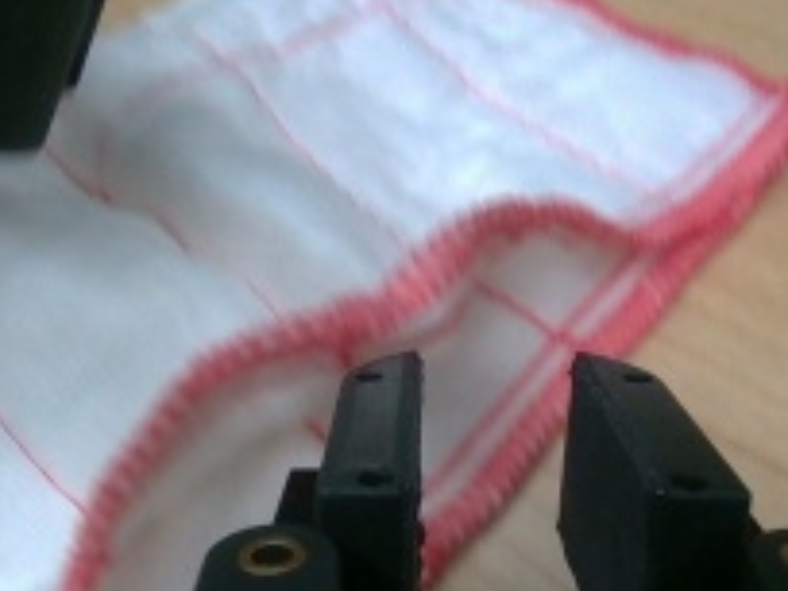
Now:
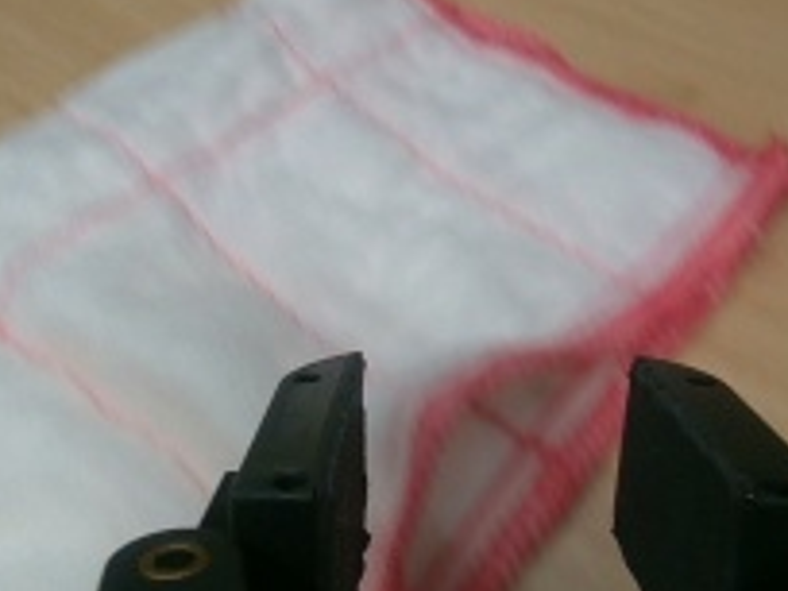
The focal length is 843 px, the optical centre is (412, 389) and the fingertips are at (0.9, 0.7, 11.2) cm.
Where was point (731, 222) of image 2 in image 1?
[760, 147]
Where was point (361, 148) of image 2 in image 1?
[415, 68]
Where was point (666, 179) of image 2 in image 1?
[698, 109]
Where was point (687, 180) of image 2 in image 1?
[719, 110]
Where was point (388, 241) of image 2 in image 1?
[437, 152]
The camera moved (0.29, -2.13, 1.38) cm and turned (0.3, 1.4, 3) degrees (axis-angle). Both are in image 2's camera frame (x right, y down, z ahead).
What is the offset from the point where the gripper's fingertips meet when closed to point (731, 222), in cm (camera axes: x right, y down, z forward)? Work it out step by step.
In image 1: (760, 147)
Lens distortion: small
Corrected for the turn = (760, 147) rotated by (-0.3, -1.4, -3) degrees = (723, 137)
Parallax in y = 137 - 222 = -85 px
Pixels from centre = 137 - 389 = -252 px
Depth = (focal length × move down - pixels from centre × move ahead) / parallax = (843 × (-2.13) - (-252) × 1.38) / (-85) = (-1795.59 - (-347.76)) / (-85) = -1447.83 / (-85) = 17.0 cm
Right of the camera = (x - centre x) × depth / focal length = (731 - 412) × 17.0 / 843 = 6.4 cm
Down from the camera = (y - centre y) × depth / focal length = (222 - 389) × 17.0 / 843 = -3.4 cm
Offset = (right, down, depth) - fingertips = (6.4, -3.4, 17.0) - (0.9, 0.7, 11.2) = (5.5, -4.1, 5.8) cm
Is that point where the fingertips would close? no
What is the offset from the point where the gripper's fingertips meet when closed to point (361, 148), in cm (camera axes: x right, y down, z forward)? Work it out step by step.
In image 1: (415, 68)
Lens distortion: small
Corrected for the turn = (415, 68) rotated by (-0.3, -1.4, -3) degrees = (378, 74)
Parallax in y = 74 - 148 = -74 px
Pixels from centre = 74 - 389 = -315 px
Depth = (focal length × move down - pixels from centre × move ahead) / parallax = (843 × (-2.13) - (-315) × 1.38) / (-74) = (-1795.59 - (-434.7)) / (-74) = -1360.89 / (-74) = 18.4 cm
Right of the camera = (x - centre x) × depth / focal length = (361 - 412) × 18.4 / 843 = -1.1 cm
Down from the camera = (y - centre y) × depth / focal length = (148 - 389) × 18.4 / 843 = -5.3 cm
Offset = (right, down, depth) - fingertips = (-1.1, -5.3, 18.4) - (0.9, 0.7, 11.2) = (-2.0, -6.0, 7.2) cm
Is that point where the fingertips would close? no
